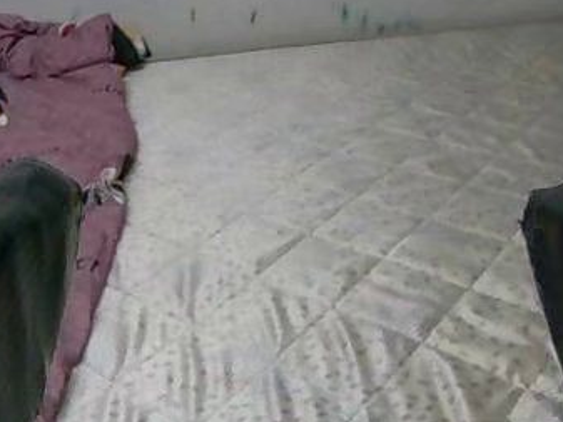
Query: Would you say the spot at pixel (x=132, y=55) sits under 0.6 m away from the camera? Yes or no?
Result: No.
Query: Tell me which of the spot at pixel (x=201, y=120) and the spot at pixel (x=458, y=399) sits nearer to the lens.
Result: the spot at pixel (x=458, y=399)
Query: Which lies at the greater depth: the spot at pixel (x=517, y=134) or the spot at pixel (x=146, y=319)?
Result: Farther: the spot at pixel (x=517, y=134)
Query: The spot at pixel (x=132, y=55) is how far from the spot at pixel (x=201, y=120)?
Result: Approximately 0.296 m.
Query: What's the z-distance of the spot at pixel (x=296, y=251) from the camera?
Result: 0.756 m or so.
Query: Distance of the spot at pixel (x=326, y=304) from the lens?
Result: Somewhere near 0.679 m.
